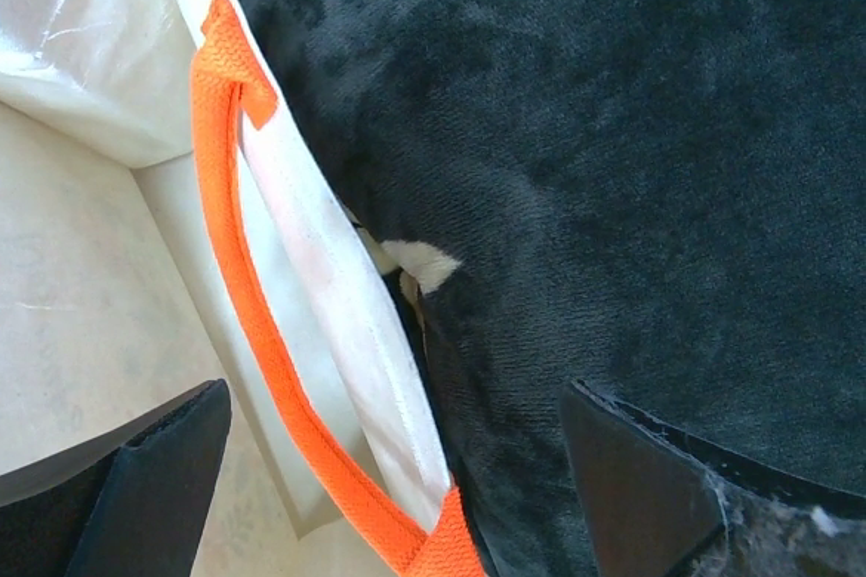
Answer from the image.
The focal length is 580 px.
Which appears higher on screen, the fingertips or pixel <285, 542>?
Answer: The fingertips
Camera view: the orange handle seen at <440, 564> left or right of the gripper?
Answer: Right
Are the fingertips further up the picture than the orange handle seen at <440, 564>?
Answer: Yes
